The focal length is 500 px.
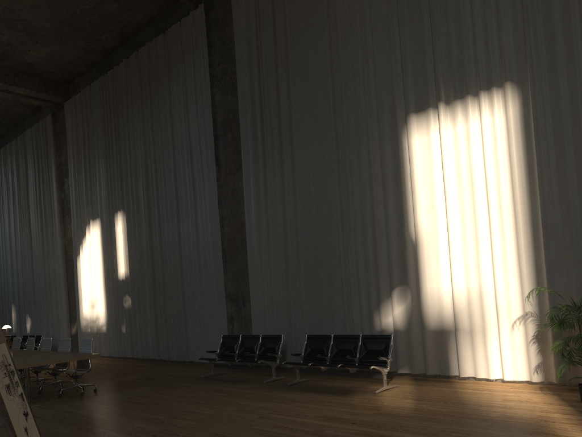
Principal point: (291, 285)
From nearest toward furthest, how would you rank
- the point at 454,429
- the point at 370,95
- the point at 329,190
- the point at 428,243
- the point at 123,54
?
the point at 454,429 < the point at 428,243 < the point at 370,95 < the point at 329,190 < the point at 123,54

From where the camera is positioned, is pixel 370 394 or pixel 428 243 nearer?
pixel 370 394

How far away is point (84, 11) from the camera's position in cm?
1309

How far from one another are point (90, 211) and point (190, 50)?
6.37 metres

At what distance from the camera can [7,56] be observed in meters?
15.0

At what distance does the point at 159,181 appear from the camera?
1337 cm

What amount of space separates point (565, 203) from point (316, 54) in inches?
215

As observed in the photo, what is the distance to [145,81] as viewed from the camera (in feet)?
45.0

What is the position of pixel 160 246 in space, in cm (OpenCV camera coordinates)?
(-352, -106, 1347)

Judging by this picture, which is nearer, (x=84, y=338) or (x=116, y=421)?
(x=116, y=421)

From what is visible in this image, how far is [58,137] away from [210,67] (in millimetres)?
8590

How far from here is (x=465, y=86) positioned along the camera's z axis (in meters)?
7.72

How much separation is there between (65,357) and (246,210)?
4815 millimetres

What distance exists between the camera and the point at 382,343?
26.3 feet

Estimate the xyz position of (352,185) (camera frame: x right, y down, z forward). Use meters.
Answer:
(1.12, -1.86, 9.19)

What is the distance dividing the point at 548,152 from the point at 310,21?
5.38 metres

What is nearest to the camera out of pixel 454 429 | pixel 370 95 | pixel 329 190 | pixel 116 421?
pixel 454 429

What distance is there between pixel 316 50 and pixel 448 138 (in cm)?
344

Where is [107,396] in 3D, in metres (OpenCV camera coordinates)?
(-3.25, 1.96, 8.85)

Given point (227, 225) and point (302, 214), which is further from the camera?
point (227, 225)

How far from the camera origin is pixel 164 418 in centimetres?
684

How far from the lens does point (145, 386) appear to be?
31.8 ft

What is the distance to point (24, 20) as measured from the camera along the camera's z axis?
43.6 feet
